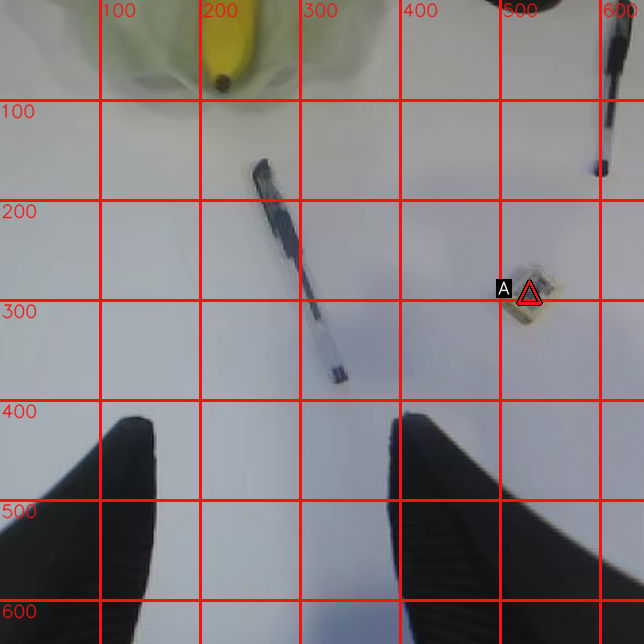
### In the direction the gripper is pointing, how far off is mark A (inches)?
11.5 inches.

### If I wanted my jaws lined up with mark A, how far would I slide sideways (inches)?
Right: 6.2 inches.

